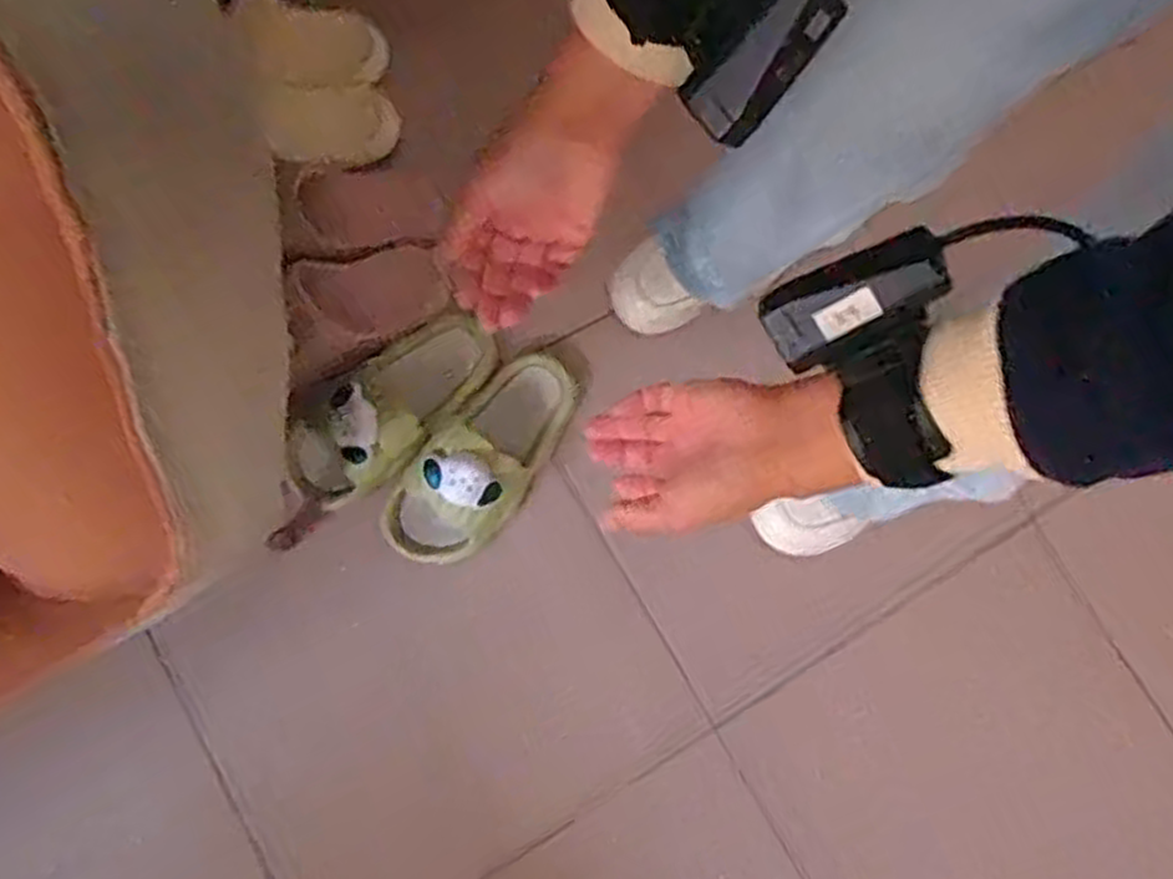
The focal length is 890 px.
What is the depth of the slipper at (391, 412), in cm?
84.9
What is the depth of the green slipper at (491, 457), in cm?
85.9
